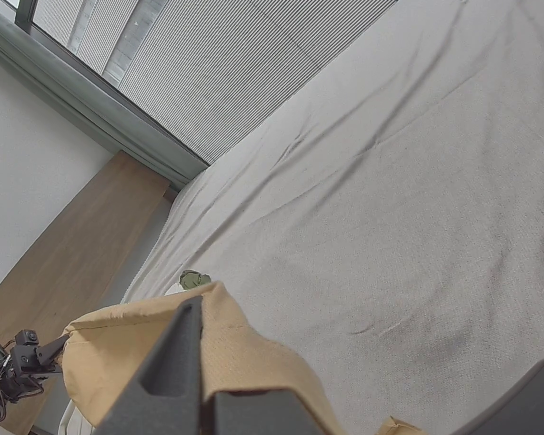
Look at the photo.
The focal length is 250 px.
farther item, the surface at x=136, y=141 vs the surface at x=50, y=194 ... the surface at x=136, y=141
camera-to-surface at x=235, y=27 distance ... 93.5 centimeters
the surface at x=66, y=170 distance from lens ... 102.4 centimeters
farther from camera (the surface at x=81, y=254 vs the surface at x=142, y=193) ... the surface at x=142, y=193
